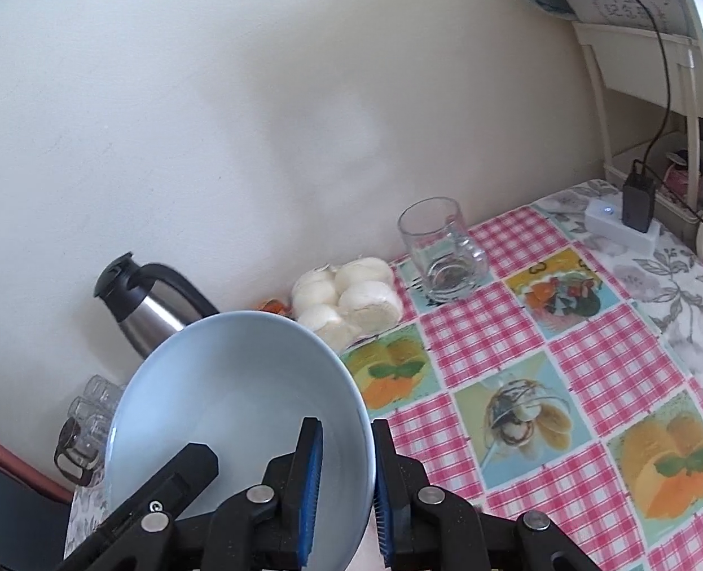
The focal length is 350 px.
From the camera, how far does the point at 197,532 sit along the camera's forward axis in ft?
0.195

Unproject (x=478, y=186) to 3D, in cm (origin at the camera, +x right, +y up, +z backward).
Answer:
(21.3, 17.2, -54.4)

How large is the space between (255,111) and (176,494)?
47.1 cm

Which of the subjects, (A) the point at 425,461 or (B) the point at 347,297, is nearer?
(A) the point at 425,461

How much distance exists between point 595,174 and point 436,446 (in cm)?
59.9

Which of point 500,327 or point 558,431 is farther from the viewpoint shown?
point 500,327

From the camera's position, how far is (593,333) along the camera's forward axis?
31.6 centimetres

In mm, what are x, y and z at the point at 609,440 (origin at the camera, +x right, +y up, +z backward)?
(242, -131, -231)

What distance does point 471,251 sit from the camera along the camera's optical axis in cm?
37.4

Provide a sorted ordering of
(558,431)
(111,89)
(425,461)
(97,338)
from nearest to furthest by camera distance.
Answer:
(558,431)
(425,461)
(111,89)
(97,338)

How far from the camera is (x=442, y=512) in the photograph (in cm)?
6.4

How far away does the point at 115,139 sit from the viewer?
0.407 m

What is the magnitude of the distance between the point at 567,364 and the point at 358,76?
447 mm

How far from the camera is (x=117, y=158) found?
42.4cm

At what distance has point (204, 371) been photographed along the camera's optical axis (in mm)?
138

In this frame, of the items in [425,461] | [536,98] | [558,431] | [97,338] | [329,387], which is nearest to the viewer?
[329,387]

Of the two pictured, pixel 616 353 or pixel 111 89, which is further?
pixel 111 89

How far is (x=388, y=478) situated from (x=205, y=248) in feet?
1.780

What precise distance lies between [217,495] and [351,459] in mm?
71

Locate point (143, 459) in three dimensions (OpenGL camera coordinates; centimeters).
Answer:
(-9.3, -7.4, -11.9)

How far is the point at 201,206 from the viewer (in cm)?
50.3

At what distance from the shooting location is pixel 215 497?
0.121m

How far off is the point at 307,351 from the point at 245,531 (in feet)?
0.236
